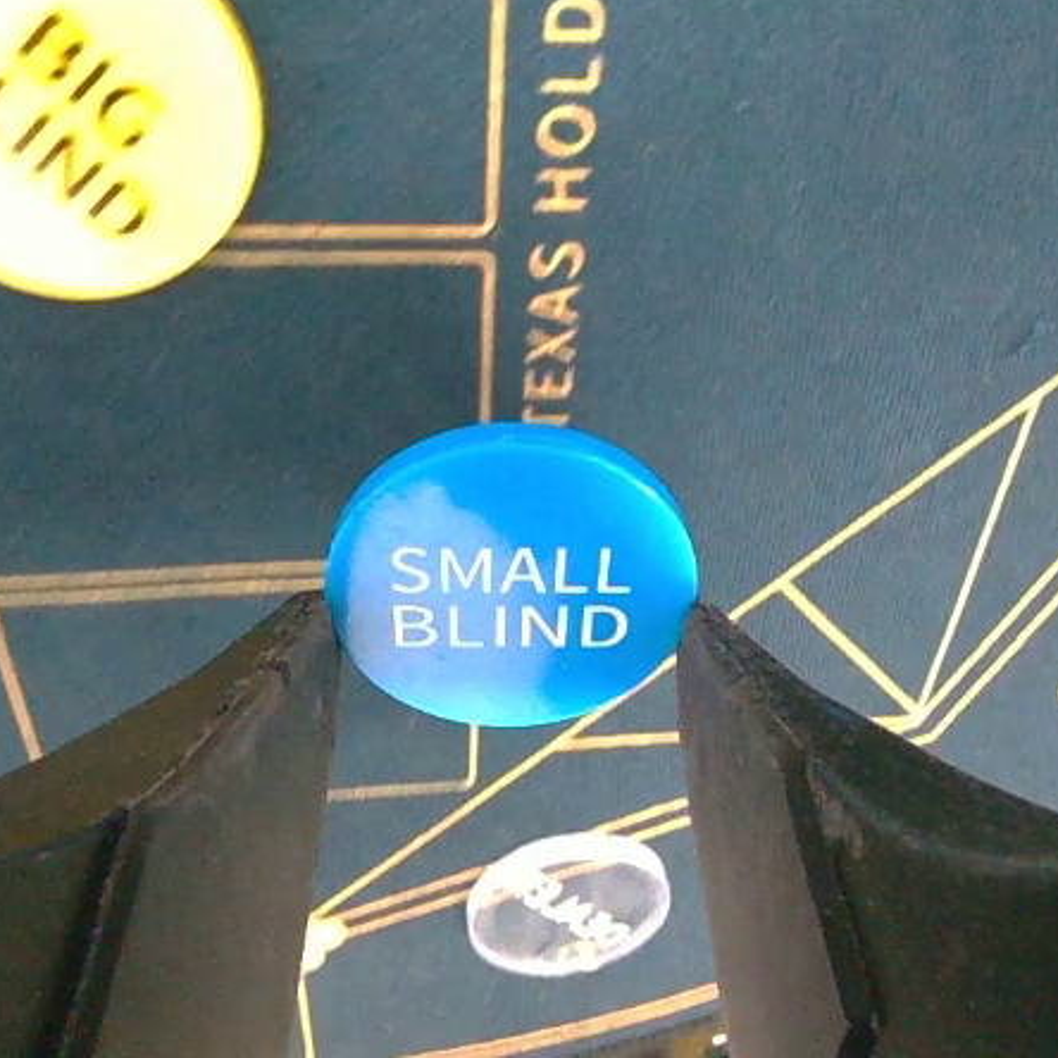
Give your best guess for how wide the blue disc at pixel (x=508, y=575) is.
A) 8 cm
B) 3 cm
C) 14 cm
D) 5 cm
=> D
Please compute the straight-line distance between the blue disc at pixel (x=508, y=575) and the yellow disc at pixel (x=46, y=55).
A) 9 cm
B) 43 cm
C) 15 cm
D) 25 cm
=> A
